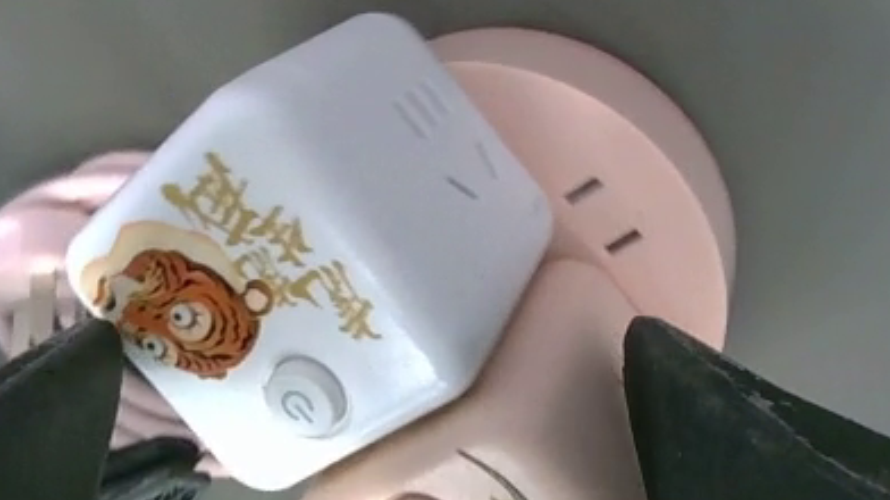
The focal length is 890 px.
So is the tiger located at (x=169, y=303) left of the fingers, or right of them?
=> Left.
